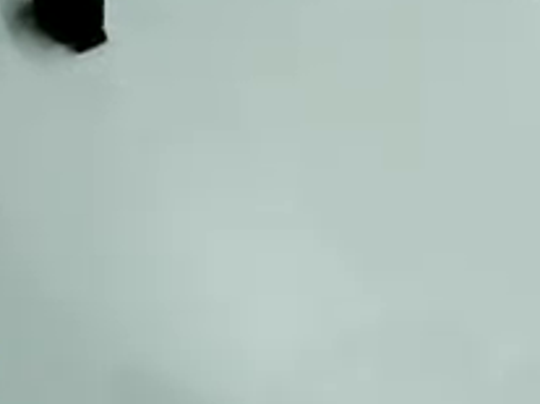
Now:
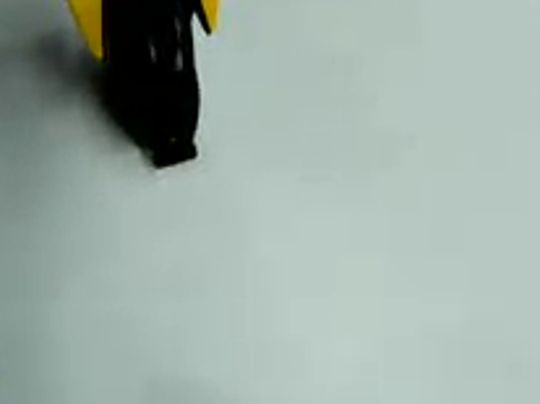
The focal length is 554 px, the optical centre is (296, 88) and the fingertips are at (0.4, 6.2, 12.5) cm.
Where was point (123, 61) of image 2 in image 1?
out of view
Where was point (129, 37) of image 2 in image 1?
out of view
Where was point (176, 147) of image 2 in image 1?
[90, 44]
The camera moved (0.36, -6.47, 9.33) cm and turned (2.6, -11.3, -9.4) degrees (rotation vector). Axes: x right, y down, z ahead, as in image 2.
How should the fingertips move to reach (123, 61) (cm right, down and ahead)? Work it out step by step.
Same point in image 1: out of view, so can't triangulate
Depth by eye ≈ 27.7 cm
Right of the camera ≈ -9.0 cm
Down from the camera ≈ -1.4 cm
Offset = (right, down, depth) − fingertips = (-9.0, -1.4, 27.7) − (0.4, 6.2, 12.5) = (-9.4, -7.6, 15.2) cm
Between the fingers? no
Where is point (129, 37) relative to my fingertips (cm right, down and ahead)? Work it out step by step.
Same point in image 1: out of view, so can't triangulate
Depth by eye ≈ 27.2 cm
Right of the camera ≈ -8.5 cm
Down from the camera ≈ -2.6 cm
Offset = (right, down, depth) − fingertips = (-8.5, -2.6, 27.2) − (0.4, 6.2, 12.5) = (-8.9, -8.8, 14.7) cm
Between the fingers? no
